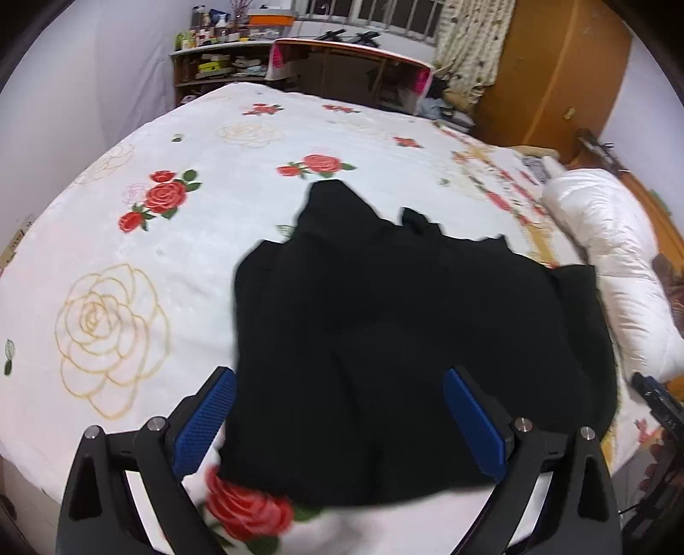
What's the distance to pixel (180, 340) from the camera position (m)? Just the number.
0.253

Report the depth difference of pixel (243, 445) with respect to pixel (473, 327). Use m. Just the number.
-0.078

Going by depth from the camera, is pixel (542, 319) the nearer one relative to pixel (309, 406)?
No.

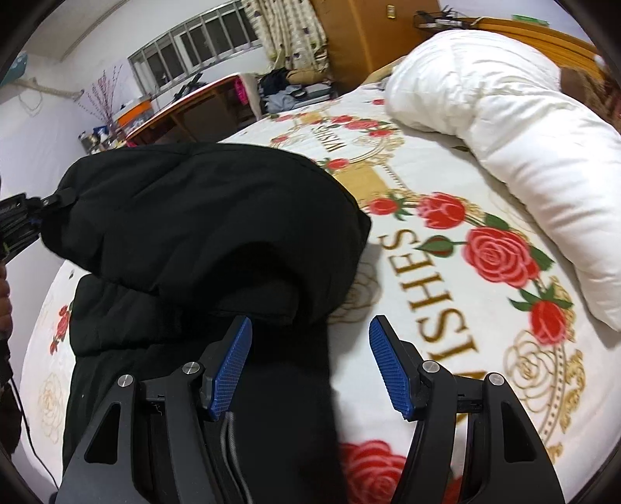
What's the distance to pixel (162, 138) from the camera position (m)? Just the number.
1.347

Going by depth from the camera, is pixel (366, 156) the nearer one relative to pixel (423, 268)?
No.

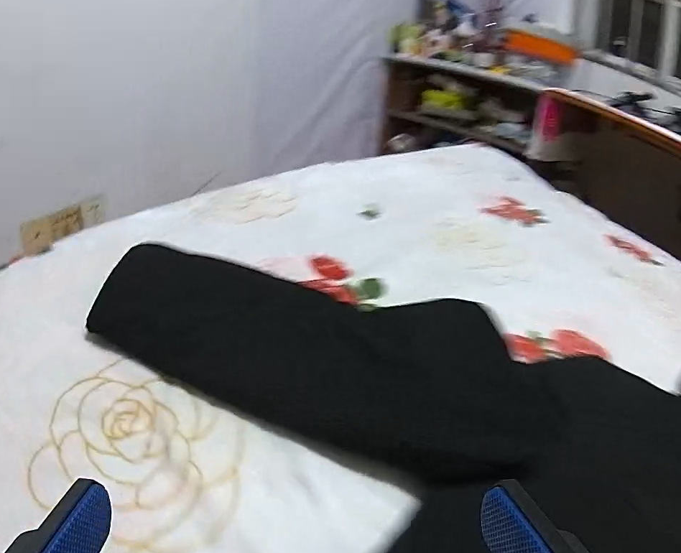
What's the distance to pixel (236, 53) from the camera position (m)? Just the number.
1.266

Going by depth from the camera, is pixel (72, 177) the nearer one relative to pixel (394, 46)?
Yes.

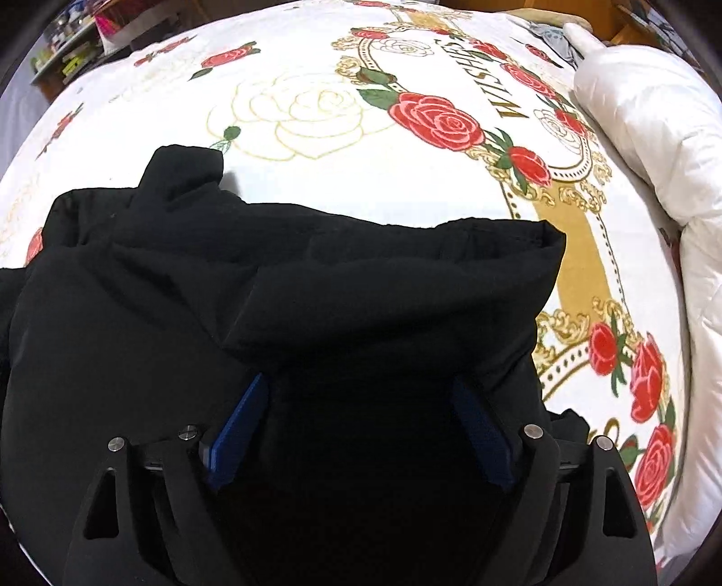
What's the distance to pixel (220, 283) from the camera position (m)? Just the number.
0.123

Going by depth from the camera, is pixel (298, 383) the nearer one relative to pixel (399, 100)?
Yes.

